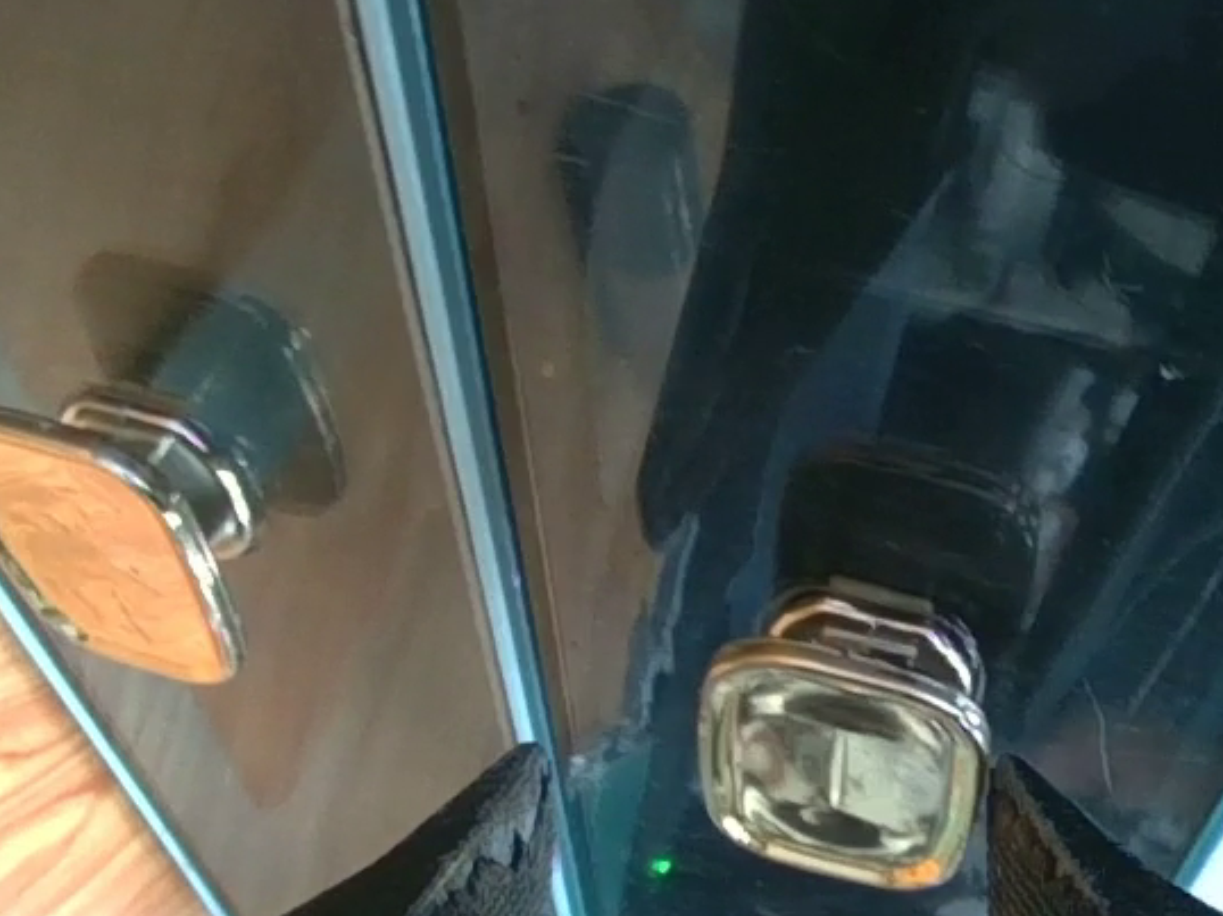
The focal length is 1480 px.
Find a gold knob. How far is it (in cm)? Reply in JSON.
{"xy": [126, 487], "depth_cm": 13.4}
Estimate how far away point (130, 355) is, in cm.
13.7
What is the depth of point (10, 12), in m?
0.109
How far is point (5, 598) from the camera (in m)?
0.199
